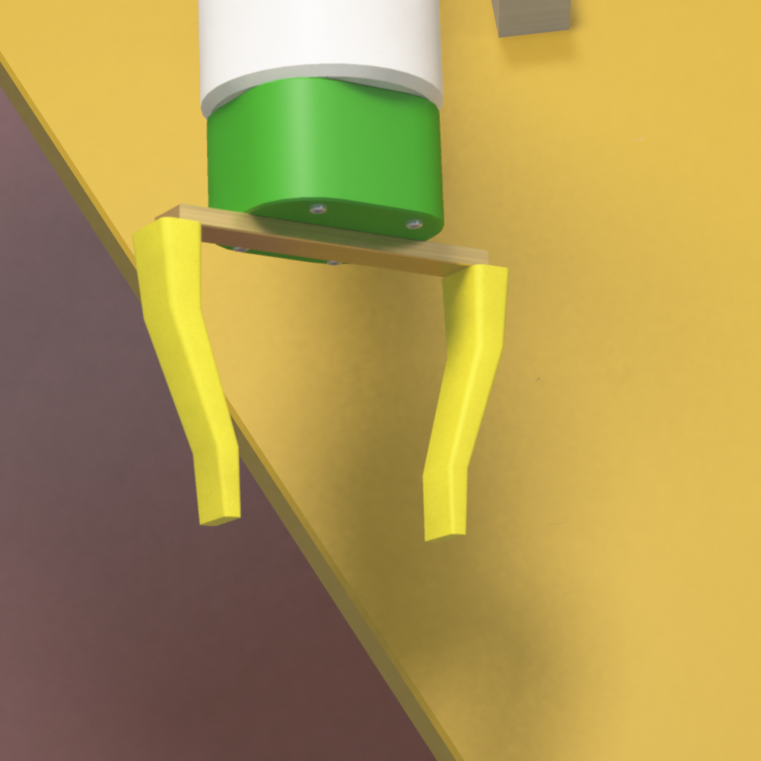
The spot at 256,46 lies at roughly 73.2 cm from the camera.
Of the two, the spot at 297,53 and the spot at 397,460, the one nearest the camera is the spot at 297,53.
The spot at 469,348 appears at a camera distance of 76.8 cm.
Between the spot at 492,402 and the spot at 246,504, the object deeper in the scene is the spot at 246,504.
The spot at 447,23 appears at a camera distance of 104.3 cm.
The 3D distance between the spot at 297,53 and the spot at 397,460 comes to 23.7 cm.
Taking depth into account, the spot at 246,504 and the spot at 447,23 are 88.5 cm apart.
